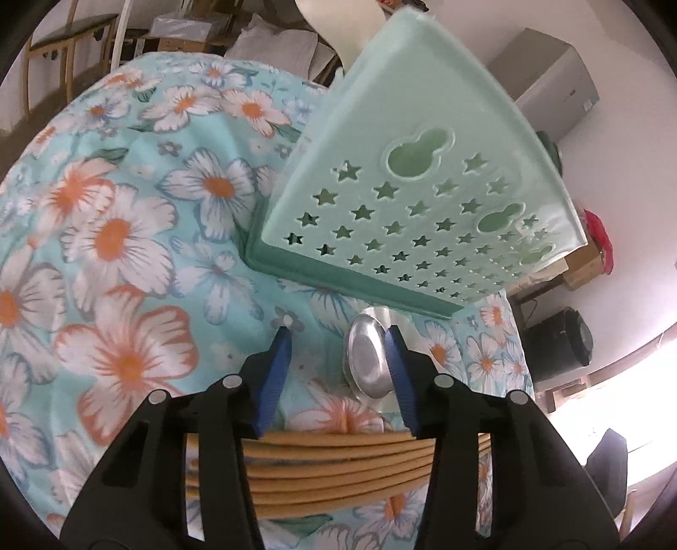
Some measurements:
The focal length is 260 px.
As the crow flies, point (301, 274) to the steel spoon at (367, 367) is 65 mm.
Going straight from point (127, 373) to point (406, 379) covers 111 mm.
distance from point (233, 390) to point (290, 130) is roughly 209 mm
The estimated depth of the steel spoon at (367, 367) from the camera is 138 mm.
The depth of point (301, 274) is 147 mm.
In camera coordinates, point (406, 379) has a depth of 86 mm.
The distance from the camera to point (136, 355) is 77 mm.
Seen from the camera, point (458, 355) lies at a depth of 196 mm.
